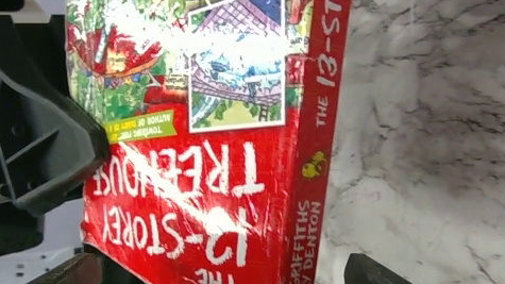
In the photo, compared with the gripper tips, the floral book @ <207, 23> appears higher.
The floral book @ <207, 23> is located 7.2 centimeters from the end effector's fingertips.
